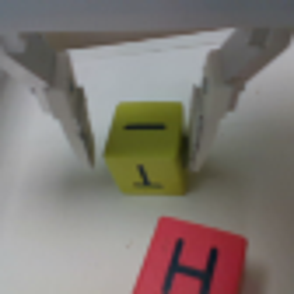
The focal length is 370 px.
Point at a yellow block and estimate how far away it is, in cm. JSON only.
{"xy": [148, 148], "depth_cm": 18.3}
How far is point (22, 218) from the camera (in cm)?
20.6
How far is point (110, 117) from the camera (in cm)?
23.9
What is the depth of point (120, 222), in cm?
19.2
